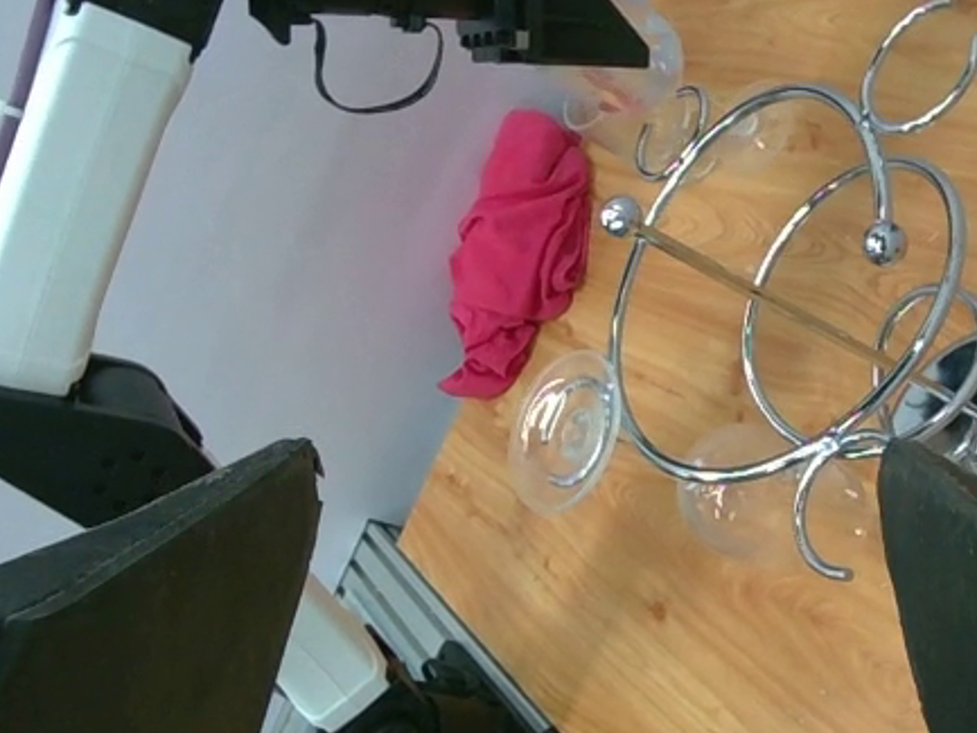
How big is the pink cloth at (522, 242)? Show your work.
Real span ≈ 25.8 cm
Edge pixels: (488, 398), (550, 121)
Span in the image = √((550 - 488)² + (398 - 121)²) = 284 px
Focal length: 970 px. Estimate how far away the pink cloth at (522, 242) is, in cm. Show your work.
Depth = focal length · real span / span in the image = 970 · 25.8 / 284 = 88.1 cm
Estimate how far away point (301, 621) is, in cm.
58.3
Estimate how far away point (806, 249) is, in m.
0.668
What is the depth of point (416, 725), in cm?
63.7
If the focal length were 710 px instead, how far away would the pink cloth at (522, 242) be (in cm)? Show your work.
Depth = focal length · real span / span in the image = 710 · 25.8 / 284 = 64.5 cm
